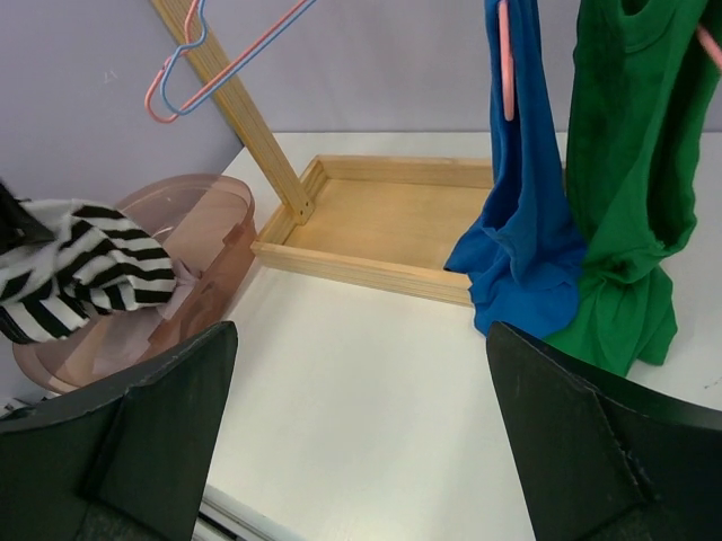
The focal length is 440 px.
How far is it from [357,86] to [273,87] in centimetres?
21.0

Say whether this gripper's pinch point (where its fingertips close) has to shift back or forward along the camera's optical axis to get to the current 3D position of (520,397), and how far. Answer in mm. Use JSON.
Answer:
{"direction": "back", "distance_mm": 30}

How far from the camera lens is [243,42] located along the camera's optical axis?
2.871 ft

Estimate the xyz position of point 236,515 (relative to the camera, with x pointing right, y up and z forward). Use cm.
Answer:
(-15.3, -28.4, 51.7)

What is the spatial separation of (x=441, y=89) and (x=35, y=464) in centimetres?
81.9

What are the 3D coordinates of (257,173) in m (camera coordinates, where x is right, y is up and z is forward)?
(-0.236, 0.224, 0.966)

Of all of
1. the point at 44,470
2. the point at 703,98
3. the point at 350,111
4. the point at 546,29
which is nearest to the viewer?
the point at 44,470

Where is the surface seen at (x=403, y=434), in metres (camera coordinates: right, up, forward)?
(0.044, -0.185, 0.512)

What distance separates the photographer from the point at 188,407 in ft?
0.361

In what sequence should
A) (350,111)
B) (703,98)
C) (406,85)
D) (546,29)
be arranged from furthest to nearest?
(350,111) → (406,85) → (546,29) → (703,98)

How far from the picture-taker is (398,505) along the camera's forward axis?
467mm

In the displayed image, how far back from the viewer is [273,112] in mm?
1007

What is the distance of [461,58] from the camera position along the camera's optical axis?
71.0 cm

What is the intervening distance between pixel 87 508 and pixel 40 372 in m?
0.715

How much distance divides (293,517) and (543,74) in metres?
0.499

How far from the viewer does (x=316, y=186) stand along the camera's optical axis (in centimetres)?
83.0

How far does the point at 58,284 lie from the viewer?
0.538 m

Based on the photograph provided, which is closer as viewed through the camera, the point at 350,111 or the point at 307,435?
the point at 307,435

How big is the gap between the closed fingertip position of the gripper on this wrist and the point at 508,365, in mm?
48

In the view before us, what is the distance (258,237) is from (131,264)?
0.202 m

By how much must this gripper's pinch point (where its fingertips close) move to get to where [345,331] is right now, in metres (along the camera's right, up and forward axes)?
(-0.026, -0.061, 0.479)

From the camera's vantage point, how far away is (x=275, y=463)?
1.772 ft

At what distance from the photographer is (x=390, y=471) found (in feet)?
1.609

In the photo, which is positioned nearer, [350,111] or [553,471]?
[553,471]

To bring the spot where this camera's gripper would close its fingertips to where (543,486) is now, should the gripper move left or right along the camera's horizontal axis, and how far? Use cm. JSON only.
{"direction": "right", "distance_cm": 4.5}

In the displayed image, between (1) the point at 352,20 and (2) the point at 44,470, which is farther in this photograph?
(1) the point at 352,20

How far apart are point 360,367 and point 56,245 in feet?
1.332
